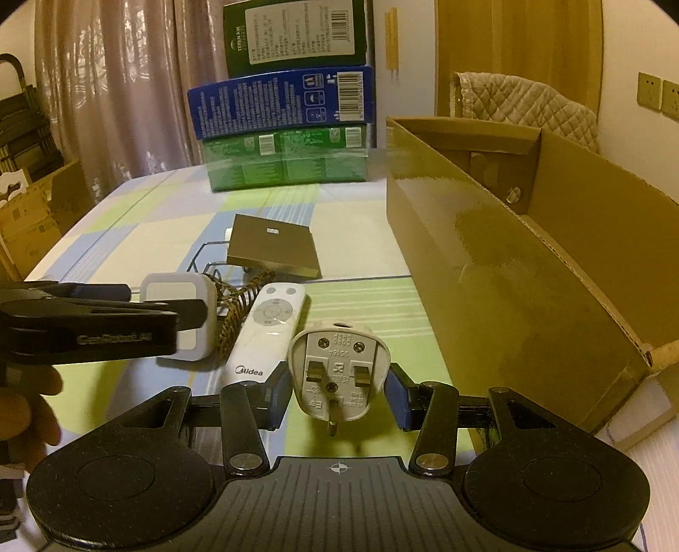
What does the white plug adapter @ column 338, row 363 measure across, in cm?
Answer: 4.4
What's the distance between the white plug adapter @ column 338, row 363 and the white remote @ column 270, row 326, in cm?
Answer: 11.2
The white plug adapter @ column 338, row 363 or the box @ column 321, row 96: which one is nearer the camera?
Answer: white plug adapter
